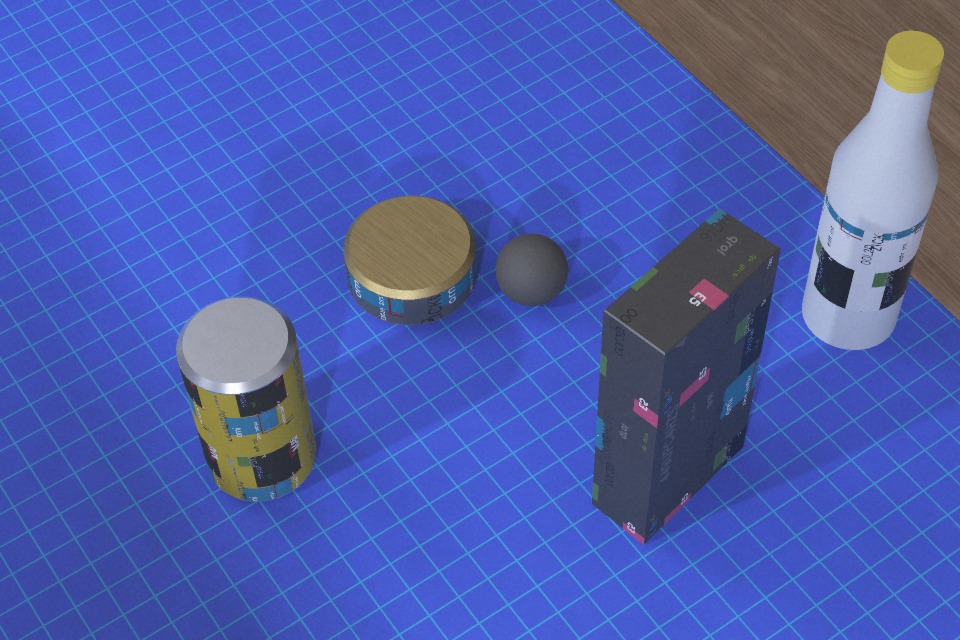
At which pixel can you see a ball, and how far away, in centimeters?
(531, 270), 107.3 centimeters

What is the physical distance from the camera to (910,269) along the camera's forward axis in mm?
1037

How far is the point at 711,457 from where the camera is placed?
3.295 feet

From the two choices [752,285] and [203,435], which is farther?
[203,435]

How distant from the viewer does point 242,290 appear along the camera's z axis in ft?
3.676

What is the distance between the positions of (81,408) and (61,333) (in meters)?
0.061

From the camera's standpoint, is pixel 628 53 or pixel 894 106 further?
pixel 628 53

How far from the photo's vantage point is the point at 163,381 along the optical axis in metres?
1.079

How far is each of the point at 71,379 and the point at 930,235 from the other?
1.263 metres

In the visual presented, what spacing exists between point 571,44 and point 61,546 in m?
0.512

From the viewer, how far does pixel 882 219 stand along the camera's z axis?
3.216ft

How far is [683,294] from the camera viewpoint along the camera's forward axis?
87.1cm

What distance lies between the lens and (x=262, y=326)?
0.951 metres

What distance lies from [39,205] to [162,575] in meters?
0.304

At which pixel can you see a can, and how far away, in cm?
(411, 260), 108.8 cm

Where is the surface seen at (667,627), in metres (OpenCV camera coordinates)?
(0.105, 0.173, 0.972)

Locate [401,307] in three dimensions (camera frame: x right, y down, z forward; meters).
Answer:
(-0.049, -0.008, 1.081)

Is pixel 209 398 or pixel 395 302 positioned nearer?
pixel 209 398

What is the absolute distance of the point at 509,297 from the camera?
1091mm
